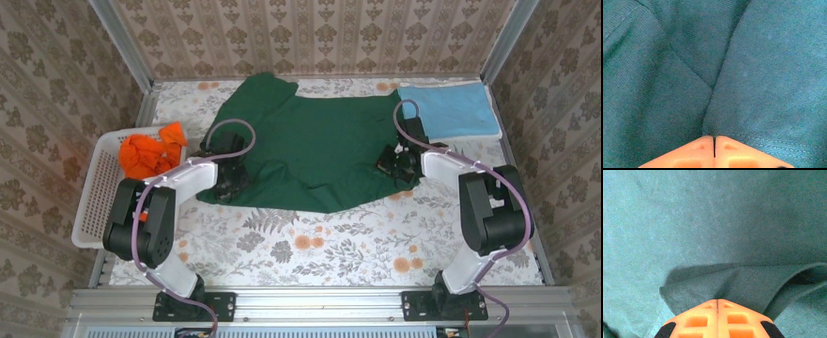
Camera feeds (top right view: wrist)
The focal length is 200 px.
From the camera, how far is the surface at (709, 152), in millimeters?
About 75 mm.
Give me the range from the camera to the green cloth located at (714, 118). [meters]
About 0.094 m.
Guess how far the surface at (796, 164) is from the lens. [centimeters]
About 10.1 cm.
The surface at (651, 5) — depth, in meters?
About 0.082 m.
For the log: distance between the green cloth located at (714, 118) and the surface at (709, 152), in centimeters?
About 2.1 cm.
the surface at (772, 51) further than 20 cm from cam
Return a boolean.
False
